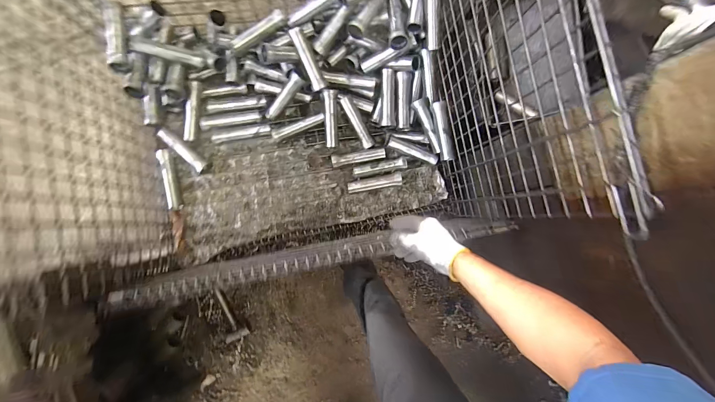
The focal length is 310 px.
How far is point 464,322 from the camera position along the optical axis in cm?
118.8

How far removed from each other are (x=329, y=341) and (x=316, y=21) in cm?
110.7

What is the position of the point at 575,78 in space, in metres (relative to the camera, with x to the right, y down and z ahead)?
(0.349, -0.195, 0.498)

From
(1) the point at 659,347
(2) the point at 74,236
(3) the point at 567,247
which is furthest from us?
(3) the point at 567,247

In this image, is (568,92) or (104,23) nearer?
(568,92)

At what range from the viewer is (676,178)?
47.4cm

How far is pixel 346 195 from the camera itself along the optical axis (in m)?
1.080

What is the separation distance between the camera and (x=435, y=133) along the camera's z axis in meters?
1.006

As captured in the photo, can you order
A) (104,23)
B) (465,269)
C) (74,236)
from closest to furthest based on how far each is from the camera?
(465,269)
(74,236)
(104,23)

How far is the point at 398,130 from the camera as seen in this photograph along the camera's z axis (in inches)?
41.09

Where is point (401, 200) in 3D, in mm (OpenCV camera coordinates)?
(154, -1, 1090)

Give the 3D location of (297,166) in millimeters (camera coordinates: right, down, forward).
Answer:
(-205, -118, 1066)

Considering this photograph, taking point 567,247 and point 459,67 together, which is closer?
point 567,247

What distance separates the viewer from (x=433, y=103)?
100.2 cm

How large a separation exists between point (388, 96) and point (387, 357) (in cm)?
77.6

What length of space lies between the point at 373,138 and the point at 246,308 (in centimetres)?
76.4

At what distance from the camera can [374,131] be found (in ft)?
3.596

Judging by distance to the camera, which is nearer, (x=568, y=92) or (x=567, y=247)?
(x=568, y=92)

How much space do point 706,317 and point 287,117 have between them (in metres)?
1.082

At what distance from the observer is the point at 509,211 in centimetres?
77.9

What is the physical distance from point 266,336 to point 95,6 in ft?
3.637

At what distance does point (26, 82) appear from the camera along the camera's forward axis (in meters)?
0.568

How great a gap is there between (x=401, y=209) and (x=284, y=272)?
1.690 ft
